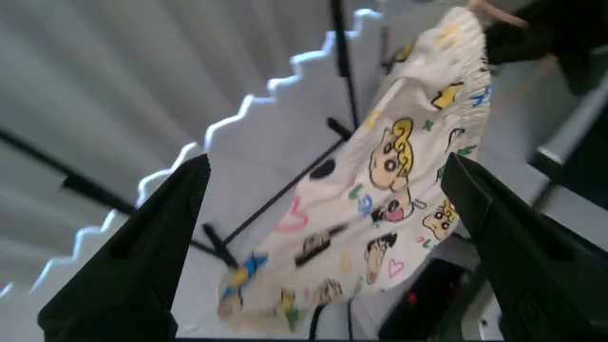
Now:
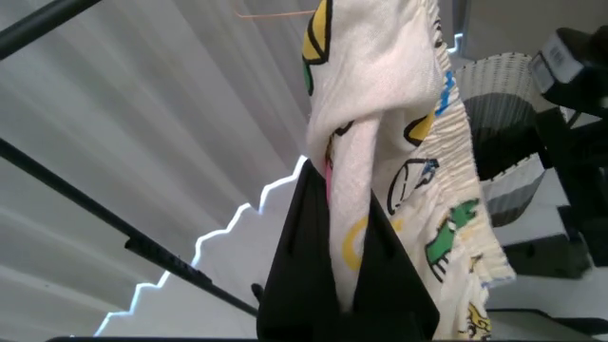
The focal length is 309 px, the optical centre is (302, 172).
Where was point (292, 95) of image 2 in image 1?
[237, 28]
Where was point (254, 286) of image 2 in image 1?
[203, 224]
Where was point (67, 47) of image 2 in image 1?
out of view
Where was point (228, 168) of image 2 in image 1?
[170, 107]
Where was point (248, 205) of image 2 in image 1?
[194, 146]
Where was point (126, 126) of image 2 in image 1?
[44, 55]
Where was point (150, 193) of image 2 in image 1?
[83, 132]
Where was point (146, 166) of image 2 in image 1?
[75, 102]
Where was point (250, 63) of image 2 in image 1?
out of view
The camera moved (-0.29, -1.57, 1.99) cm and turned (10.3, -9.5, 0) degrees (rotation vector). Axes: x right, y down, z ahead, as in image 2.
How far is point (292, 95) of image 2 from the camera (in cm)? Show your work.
Match in image 1: (237, 28)
Lens distortion: small
Corrected for the turn = (237, 28) rotated by (-10.3, 9.5, 0) degrees = (292, 93)
Disparity in y = 93 - 95 = -2 px, too small to triangulate
Depth by eye ≈ 138.0 cm
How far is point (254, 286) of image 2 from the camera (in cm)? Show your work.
Match in image 1: (203, 224)
Lens distortion: small
Corrected for the turn = (203, 224) rotated by (-10.3, 9.5, 0) degrees = (254, 280)
Disparity in y = 280 - 286 = -6 px, too small to triangulate
Depth by eye ≈ 129.5 cm
